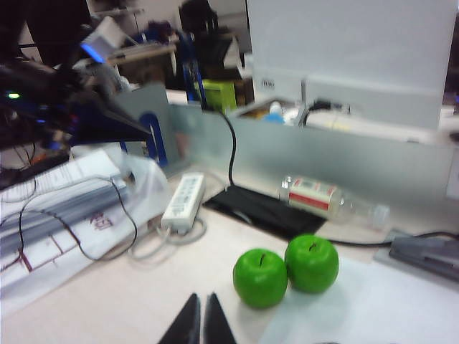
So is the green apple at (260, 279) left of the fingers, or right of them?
Right
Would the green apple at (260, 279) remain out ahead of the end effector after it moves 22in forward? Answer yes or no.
No
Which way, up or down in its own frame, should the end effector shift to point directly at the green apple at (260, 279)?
Down
